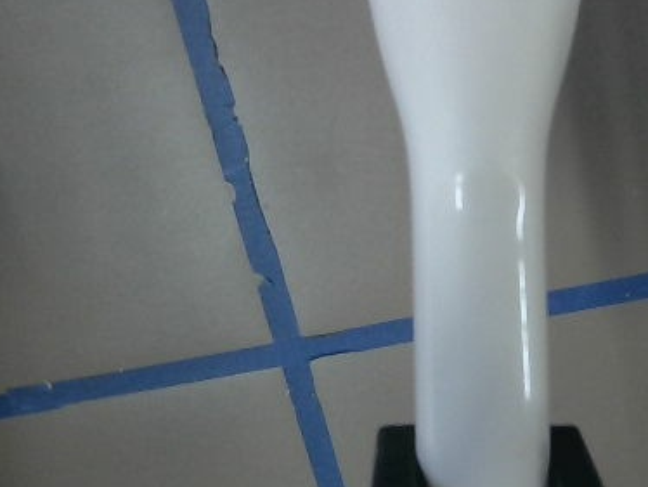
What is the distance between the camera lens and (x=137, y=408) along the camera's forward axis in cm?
30.6

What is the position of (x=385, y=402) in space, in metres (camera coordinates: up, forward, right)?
(-0.058, 0.298, 0.023)

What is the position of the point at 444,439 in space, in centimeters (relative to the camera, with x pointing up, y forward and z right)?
(-3.4, 14.1, 2.1)

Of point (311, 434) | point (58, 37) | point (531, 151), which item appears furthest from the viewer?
point (311, 434)

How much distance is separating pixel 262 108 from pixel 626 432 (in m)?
0.180

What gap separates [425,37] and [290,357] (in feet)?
0.585

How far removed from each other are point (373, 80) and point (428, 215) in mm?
115

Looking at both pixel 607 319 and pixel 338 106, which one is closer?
pixel 338 106

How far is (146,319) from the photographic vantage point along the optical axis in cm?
28.9

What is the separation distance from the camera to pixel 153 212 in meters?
0.270

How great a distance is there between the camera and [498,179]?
134 mm

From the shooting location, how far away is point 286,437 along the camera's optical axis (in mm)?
308

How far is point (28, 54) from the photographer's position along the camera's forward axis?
25.0 cm

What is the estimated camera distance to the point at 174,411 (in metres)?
0.306

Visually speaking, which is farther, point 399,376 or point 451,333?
point 399,376

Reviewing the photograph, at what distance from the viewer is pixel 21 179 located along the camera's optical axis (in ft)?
0.881

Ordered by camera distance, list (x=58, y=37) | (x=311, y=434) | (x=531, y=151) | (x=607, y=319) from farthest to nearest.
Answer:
(x=311, y=434) > (x=607, y=319) > (x=58, y=37) > (x=531, y=151)

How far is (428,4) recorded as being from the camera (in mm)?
130

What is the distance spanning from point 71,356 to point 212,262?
0.209ft

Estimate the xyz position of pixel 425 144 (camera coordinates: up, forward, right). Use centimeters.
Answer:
(1.7, 13.7, 1.7)

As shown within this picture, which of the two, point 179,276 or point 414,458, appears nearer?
point 414,458

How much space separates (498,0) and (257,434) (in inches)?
8.58
